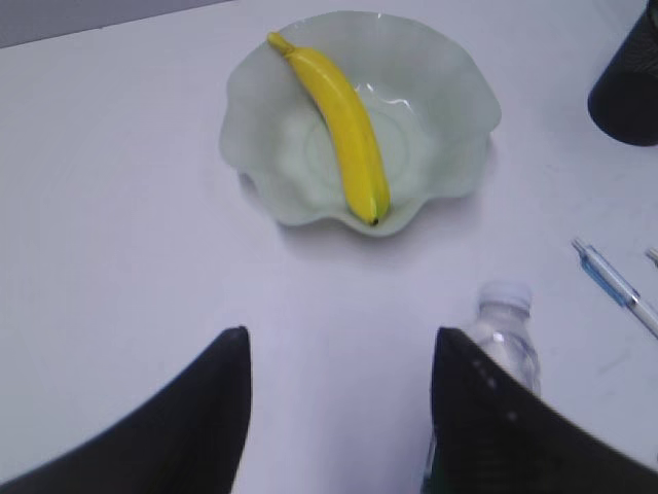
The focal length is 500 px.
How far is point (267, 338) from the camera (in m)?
0.364
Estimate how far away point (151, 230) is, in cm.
40.3
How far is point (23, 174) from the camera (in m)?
0.426
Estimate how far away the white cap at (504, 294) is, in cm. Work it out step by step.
Real size ≈ 3.6 cm
Edges: (480, 291), (531, 298)
Size in the image = √((531 − 480)² + (298 − 291)²) = 51 px
Depth = focal length × real size / size in the image = 500 × 3.6 / 51 = 35.3 cm
